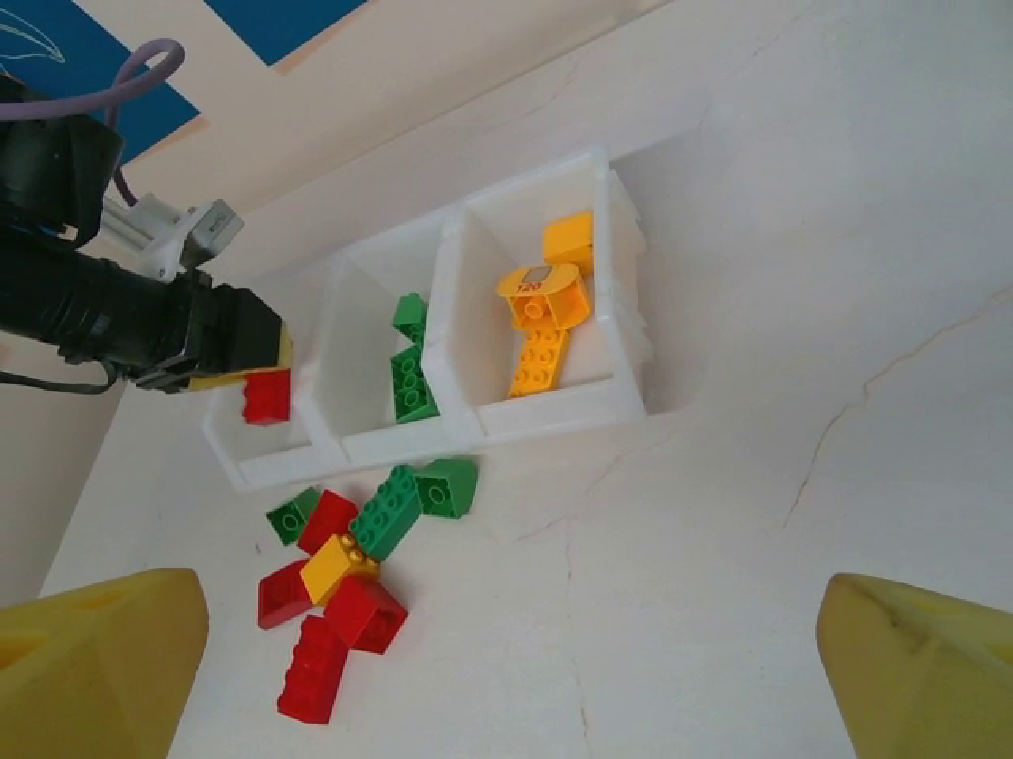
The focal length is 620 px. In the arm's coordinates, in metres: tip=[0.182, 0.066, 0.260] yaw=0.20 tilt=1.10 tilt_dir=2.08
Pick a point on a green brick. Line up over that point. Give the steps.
Green brick: pixel (388, 514)
Where the gripper would land: (798, 707)
Offset right in the picture ≈ -0.241 m
Offset up in the picture ≈ 0.126 m
Picture right, in the arm's axes = (cos(yaw), sin(yaw)) = (cos(0.20), sin(0.20)) = (0.980, 0.199)
Picture up, in the arm's axes = (-sin(yaw), cos(yaw)) = (-0.199, 0.980)
Move = offset right × picture right + offset up × picture up = -0.241 × (0.980, 0.199) + 0.126 × (-0.199, 0.980) = (-0.261, 0.076) m
Target = tip + move = (0.182, 0.066) + (-0.261, 0.076) = (-0.079, 0.142) m
Distance to move = √((-0.261)² + 0.076²) = 0.272 m
Lined up before moving (within 0.02 m)? 0.272 ≥ 0.02, so no
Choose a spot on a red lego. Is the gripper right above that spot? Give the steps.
Red lego: pixel (364, 612)
Where the gripper would land: (798, 707)
Offset right in the picture ≈ -0.241 m
Offset up in the picture ≈ 0.058 m
Picture right, in the arm's axes = (cos(yaw), sin(yaw)) = (cos(0.20), sin(0.20)) = (0.980, 0.199)
Picture up, in the arm's axes = (-sin(yaw), cos(yaw)) = (-0.199, 0.980)
Move = offset right × picture right + offset up × picture up = -0.241 × (0.980, 0.199) + 0.058 × (-0.199, 0.980) = (-0.248, 0.009) m
Target = tip + move = (0.182, 0.066) + (-0.248, 0.009) = (-0.066, 0.075) m
Distance to move = √((-0.248)² + 0.009²) = 0.248 m
Lined up (within 0.02 m)? 0.248 ≥ 0.02, so no
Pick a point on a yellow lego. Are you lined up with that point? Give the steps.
Yellow lego: pixel (339, 560)
Where the gripper would land: (798, 707)
Offset right in the picture ≈ -0.270 m
Offset up in the picture ≈ 0.096 m
Picture right, in the arm's axes = (cos(yaw), sin(yaw)) = (cos(0.20), sin(0.20)) = (0.980, 0.199)
Picture up, in the arm's axes = (-sin(yaw), cos(yaw)) = (-0.199, 0.980)
Move = offset right × picture right + offset up × picture up = -0.270 × (0.980, 0.199) + 0.096 × (-0.199, 0.980) = (-0.284, 0.040) m
Target = tip + move = (0.182, 0.066) + (-0.284, 0.040) = (-0.102, 0.106) m
Distance to move = √((-0.284)² + 0.040²) = 0.287 m
Lined up (within 0.02 m)? 0.287 ≥ 0.02, so no
